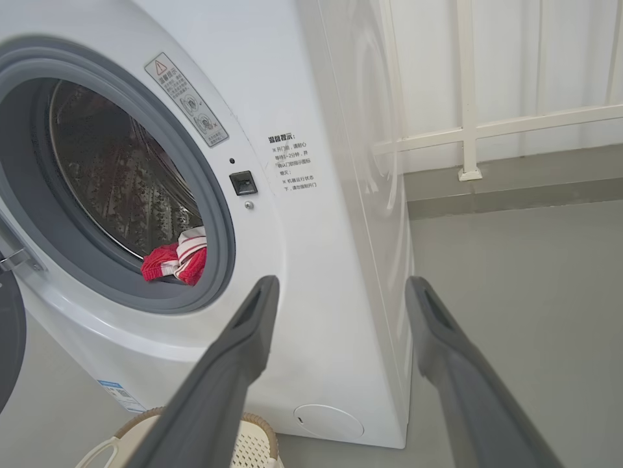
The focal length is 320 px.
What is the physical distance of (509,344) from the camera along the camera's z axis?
0.570m

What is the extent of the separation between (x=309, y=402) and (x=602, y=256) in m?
0.729

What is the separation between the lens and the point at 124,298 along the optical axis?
475 millimetres

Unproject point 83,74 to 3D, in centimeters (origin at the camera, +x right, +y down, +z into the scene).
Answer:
(-20.4, -14.2, 28.7)

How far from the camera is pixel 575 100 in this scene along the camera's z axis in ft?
2.676

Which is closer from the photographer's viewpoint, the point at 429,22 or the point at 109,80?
the point at 109,80

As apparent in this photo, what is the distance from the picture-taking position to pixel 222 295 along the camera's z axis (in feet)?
1.337

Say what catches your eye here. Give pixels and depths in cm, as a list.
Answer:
- machine [306,195]: 26.7 cm
- white railing [535,121]: 86.3 cm

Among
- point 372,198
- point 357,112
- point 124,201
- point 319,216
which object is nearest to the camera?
point 319,216

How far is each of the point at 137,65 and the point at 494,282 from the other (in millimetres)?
767

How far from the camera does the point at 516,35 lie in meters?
0.777

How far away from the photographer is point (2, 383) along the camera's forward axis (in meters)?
0.454

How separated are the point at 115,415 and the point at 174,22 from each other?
0.804 meters

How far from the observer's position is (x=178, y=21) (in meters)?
0.223

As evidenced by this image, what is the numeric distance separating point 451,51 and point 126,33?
85.3cm

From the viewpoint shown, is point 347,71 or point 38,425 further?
point 38,425

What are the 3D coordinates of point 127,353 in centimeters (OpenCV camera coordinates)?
(-29.4, 19.2, 52.0)

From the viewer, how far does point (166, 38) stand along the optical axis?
0.248 m
